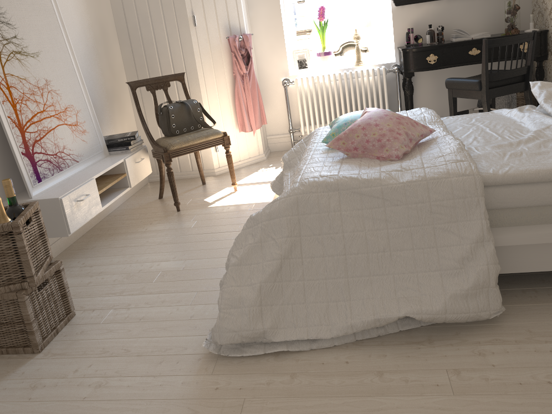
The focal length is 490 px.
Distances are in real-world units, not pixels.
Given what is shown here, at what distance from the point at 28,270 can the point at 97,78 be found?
201cm

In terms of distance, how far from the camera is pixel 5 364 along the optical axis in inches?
76.4

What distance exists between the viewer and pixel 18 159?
7.97 feet

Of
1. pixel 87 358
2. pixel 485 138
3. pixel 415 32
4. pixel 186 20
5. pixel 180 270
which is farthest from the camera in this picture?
pixel 415 32

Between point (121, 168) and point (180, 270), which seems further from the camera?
point (121, 168)

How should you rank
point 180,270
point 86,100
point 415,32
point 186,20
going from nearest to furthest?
point 180,270 → point 86,100 → point 186,20 → point 415,32

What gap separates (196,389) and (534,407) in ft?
3.29

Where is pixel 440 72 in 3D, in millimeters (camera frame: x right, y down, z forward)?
(1445, -1173, 4196)

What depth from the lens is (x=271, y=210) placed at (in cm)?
190

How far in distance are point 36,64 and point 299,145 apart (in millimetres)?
1575

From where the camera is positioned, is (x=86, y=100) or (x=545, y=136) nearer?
(x=545, y=136)

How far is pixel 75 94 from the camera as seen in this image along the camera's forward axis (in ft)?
9.88

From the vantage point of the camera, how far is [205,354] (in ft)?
5.99

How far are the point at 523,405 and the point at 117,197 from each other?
7.84 ft

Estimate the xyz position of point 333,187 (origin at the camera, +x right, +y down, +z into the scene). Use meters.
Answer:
(0.22, -0.08, 1.88)

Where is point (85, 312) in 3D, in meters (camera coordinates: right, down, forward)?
(-0.85, 0.47, 2.24)

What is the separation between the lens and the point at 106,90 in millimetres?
3597

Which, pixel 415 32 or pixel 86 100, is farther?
pixel 415 32

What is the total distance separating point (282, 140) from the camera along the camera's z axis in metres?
4.60

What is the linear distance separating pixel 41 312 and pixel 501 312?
5.74 feet

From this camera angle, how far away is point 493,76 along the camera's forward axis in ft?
10.6

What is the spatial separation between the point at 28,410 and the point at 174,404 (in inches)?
19.6

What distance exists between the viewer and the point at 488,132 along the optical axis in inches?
91.8
